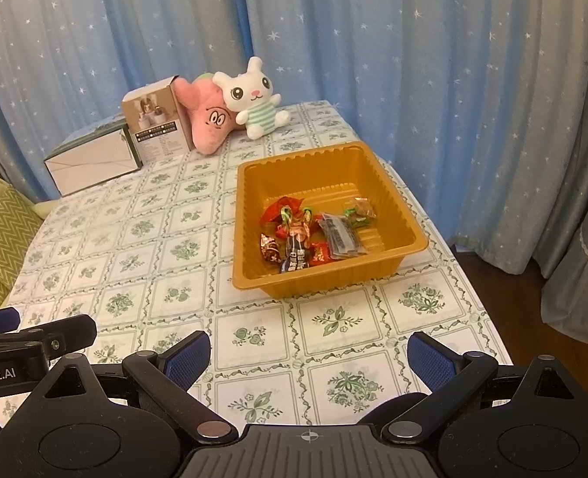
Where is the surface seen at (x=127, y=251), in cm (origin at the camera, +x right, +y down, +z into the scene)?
(-29.0, 1.9, 51.7)

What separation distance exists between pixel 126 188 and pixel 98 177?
139mm

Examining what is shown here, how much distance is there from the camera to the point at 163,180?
0.680m

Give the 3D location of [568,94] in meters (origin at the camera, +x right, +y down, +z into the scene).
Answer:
(0.836, -0.467, 0.668)

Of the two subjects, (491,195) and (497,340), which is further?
(491,195)

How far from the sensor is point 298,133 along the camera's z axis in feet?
2.390

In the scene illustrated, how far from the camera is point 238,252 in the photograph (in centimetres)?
37.4

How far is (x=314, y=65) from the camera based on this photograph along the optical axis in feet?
2.753

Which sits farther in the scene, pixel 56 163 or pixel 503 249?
pixel 503 249

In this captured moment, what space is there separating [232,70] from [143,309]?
27.79 inches

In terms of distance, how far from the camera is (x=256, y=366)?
1.077ft

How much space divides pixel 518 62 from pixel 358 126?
58.8cm

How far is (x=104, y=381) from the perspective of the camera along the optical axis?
0.254 ft

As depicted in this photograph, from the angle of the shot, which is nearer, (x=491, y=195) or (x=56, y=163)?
(x=56, y=163)

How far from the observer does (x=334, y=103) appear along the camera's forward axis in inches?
37.10

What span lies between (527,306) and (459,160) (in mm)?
679

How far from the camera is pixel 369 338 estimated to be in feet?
1.090
